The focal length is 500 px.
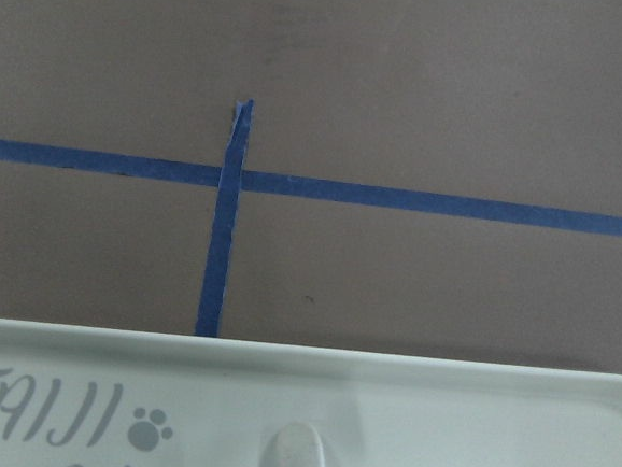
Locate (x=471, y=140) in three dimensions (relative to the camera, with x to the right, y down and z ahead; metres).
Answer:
(0.078, -0.045, 0.243)

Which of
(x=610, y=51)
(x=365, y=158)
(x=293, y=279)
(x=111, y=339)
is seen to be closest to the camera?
(x=111, y=339)

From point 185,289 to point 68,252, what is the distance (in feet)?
0.17

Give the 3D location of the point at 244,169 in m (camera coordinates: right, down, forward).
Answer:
(-0.030, -0.029, 0.227)

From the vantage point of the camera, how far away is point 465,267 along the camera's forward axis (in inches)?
8.78

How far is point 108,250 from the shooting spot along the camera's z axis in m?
0.21

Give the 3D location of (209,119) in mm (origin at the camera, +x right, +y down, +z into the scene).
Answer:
(-47, -53, 233)

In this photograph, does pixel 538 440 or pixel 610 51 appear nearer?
pixel 538 440

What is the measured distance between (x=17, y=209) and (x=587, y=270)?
253 millimetres

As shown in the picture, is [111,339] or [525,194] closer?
[111,339]

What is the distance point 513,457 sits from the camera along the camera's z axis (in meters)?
0.20

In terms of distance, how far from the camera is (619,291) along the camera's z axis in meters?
0.23

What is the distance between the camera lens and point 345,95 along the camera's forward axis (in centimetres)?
24.4

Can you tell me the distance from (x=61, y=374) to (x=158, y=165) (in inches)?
3.75

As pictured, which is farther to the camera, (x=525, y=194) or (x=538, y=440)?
(x=525, y=194)

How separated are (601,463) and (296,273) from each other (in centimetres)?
14.5

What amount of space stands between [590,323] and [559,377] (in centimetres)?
3.4

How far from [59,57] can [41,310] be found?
12.0cm

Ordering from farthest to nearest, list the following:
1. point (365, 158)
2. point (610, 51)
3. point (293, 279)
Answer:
point (610, 51)
point (365, 158)
point (293, 279)

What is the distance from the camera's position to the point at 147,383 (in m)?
0.19

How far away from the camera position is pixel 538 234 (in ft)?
0.76

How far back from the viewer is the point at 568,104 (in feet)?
0.84

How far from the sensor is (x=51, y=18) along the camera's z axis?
242mm
